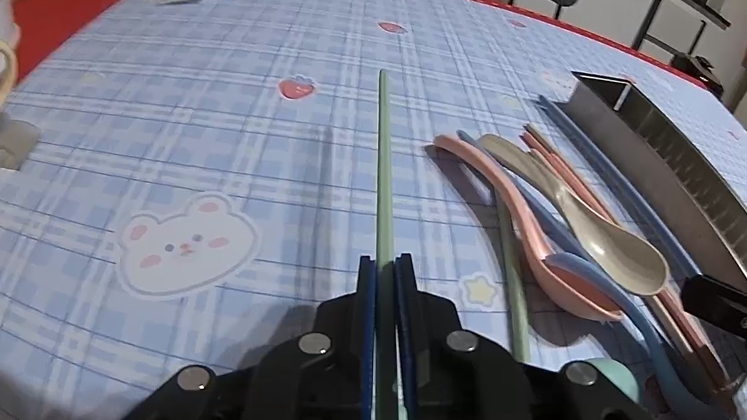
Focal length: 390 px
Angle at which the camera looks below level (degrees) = 48
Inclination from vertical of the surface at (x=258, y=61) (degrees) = 90
